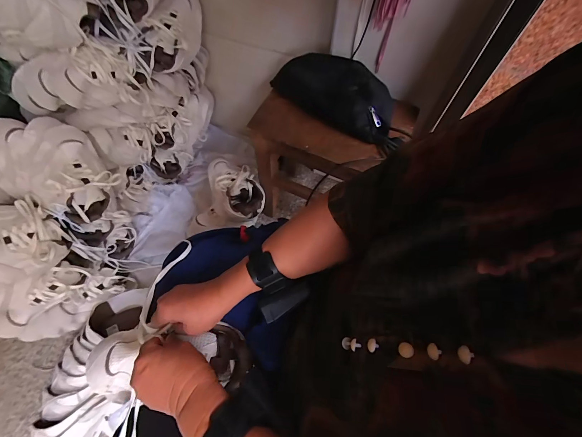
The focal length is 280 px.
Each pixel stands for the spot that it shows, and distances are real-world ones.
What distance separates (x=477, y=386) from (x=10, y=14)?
83.8cm

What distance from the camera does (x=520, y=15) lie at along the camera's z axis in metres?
0.389

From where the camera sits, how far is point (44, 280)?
0.647 meters

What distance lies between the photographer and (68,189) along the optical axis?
2.030 feet

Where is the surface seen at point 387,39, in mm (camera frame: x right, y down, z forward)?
(190, -352, 559)

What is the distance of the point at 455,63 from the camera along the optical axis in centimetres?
55.1

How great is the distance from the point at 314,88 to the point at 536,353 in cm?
57.3

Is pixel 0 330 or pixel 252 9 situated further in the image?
pixel 252 9

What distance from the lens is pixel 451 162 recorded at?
0.217 metres

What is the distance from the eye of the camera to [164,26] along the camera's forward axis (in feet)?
2.213

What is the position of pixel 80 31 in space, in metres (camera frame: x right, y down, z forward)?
(-0.411, -0.364, 0.554)

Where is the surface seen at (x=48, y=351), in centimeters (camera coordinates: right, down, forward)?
(-67.2, 36.7, 78.6)

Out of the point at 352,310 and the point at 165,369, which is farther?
the point at 165,369

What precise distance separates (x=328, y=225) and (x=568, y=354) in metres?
0.233

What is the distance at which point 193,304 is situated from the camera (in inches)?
14.21

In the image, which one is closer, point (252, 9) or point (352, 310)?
point (352, 310)

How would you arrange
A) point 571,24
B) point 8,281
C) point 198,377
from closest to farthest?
1. point 198,377
2. point 571,24
3. point 8,281

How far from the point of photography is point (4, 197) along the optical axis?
25.52 inches

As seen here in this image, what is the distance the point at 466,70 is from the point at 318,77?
0.937 ft

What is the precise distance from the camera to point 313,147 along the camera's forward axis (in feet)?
1.948

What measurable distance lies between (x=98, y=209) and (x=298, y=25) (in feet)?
2.439

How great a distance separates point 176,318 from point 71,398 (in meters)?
0.522

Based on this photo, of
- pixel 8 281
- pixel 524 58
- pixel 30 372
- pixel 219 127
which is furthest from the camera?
pixel 219 127
